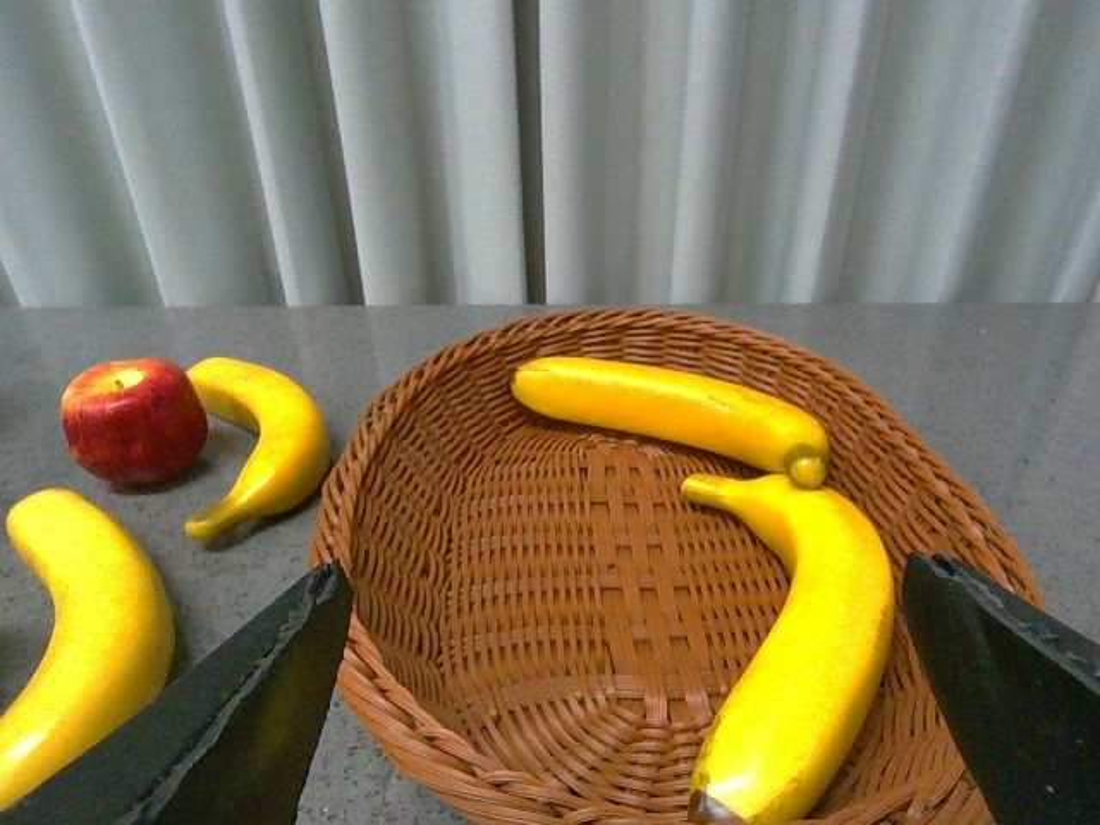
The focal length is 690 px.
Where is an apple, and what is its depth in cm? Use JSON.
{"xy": [134, 425], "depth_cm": 36.1}
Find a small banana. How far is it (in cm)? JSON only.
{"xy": [739, 421], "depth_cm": 35.0}
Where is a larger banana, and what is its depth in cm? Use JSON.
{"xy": [105, 662], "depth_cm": 23.2}
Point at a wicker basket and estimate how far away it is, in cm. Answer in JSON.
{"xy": [559, 619], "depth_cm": 28.7}
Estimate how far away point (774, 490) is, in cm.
32.1
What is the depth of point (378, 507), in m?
0.29
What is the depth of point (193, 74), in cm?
58.0
